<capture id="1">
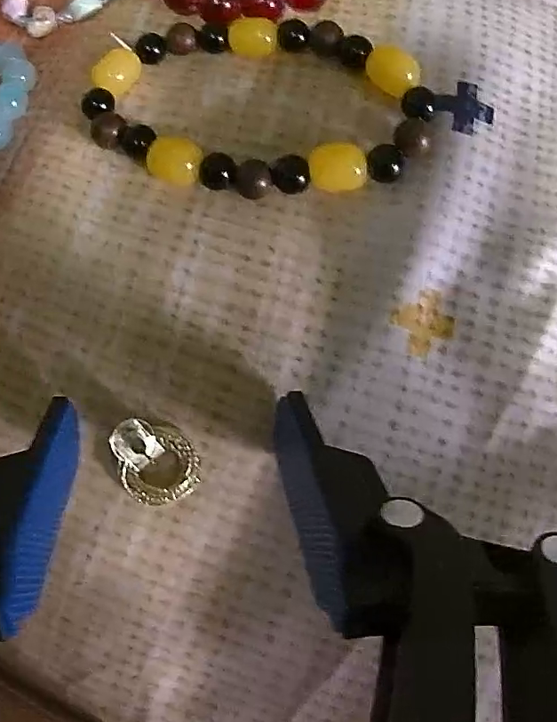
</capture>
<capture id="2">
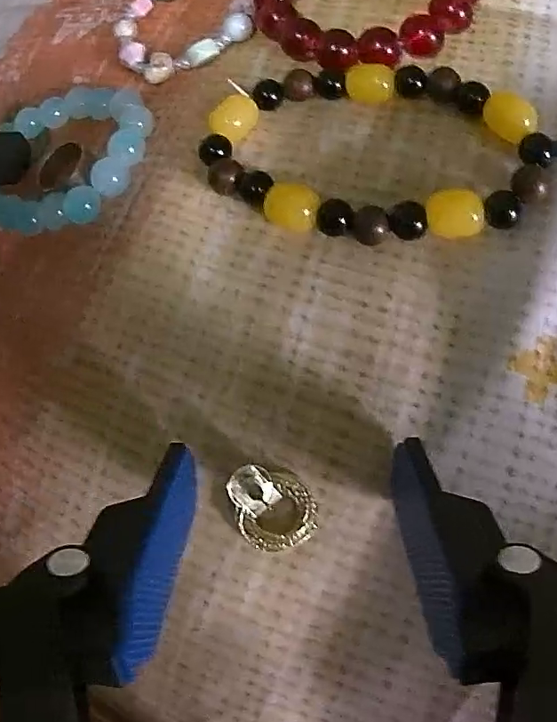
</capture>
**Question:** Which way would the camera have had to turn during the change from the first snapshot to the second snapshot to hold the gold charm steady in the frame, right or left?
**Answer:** right

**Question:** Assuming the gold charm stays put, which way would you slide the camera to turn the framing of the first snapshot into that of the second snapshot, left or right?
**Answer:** left

